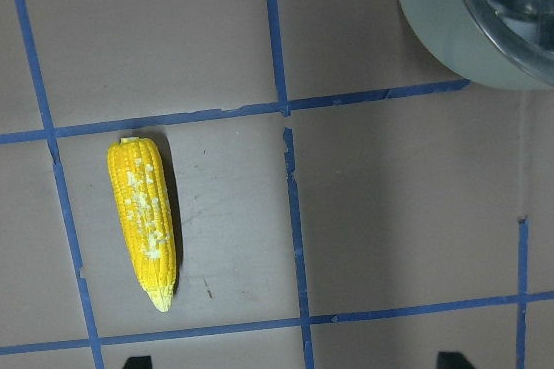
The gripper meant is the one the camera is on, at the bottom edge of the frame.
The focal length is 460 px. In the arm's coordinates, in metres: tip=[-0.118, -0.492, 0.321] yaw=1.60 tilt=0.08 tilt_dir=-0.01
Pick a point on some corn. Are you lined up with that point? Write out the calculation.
Corn: at (135, 169)
Spot straight below the gripper: (269, 192)
Error right in the picture ≈ -0.125 m
Error up in the picture ≈ 0.033 m
Picture right, in the arm's axes = (cos(yaw), sin(yaw)) = (cos(1.60), sin(1.60)) = (-0.029, 1.000)
Picture up, in the arm's axes = (-sin(yaw), cos(yaw)) = (-1.000, -0.029)
Move = error right * picture right + error up * picture up = -0.125 * (-0.029, 1.000) + 0.033 * (-1.000, -0.029) = (-0.029, -0.126) m
New position = tip + move = (-0.118, -0.492) + (-0.029, -0.126) = (-0.147, -0.618) m
Length of the move = sqrt((-0.029)^2 + (-0.126)^2) = 0.129 m
Lined up (within 0.02 m)? 0.129 >= 0.02, so no
